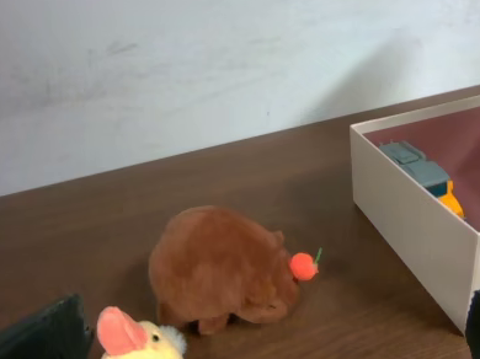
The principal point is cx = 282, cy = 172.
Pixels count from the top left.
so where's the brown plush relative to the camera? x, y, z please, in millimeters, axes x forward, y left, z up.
(283, 43, -74)
